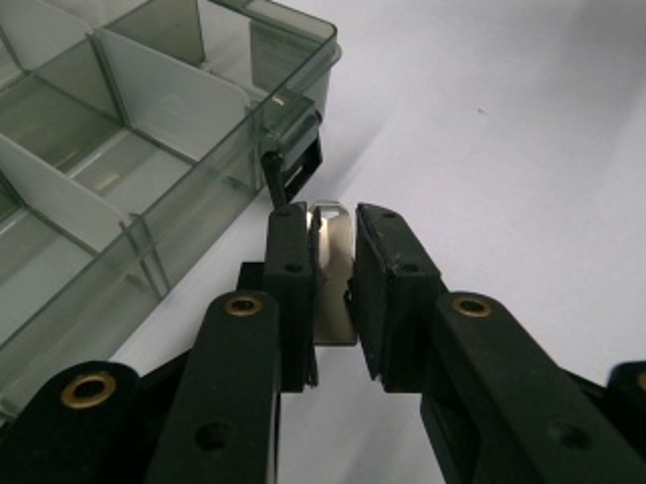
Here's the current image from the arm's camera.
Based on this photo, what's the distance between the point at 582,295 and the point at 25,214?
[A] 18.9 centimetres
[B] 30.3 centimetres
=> [A]
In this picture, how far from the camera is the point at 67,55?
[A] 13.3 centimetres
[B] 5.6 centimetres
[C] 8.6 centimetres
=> [A]
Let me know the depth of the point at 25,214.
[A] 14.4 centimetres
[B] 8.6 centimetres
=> [A]
